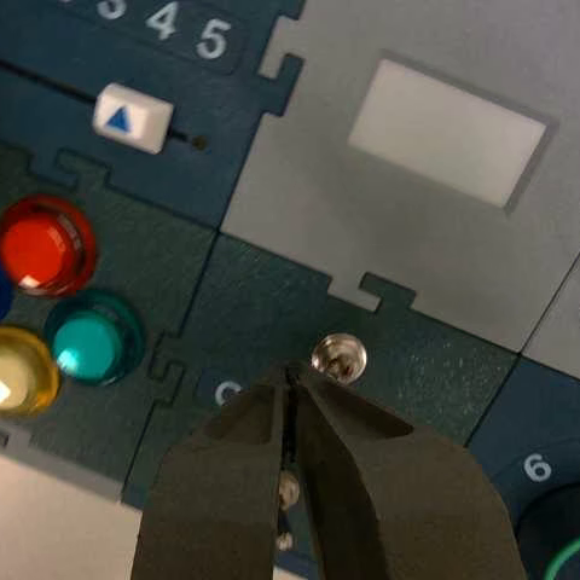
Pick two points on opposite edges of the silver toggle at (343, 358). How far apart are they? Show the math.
Actual span ≈ 1.7 cm
Opposite edges: (317, 344), (364, 369)
Span in the image = √((364 - 317)² + (369 - 344)²) = 53 px
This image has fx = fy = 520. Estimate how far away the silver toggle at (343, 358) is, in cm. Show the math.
Depth = focal length · actual span / span in the image = 520 · 1.7 / 53 = 16.7 cm
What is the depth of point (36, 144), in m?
0.16
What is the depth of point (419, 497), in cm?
7.2
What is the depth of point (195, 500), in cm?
7.1
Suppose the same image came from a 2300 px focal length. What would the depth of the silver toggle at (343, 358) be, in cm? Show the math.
Depth = focal length · actual span / span in the image = 2300 · 1.7 / 53 = 73.8 cm
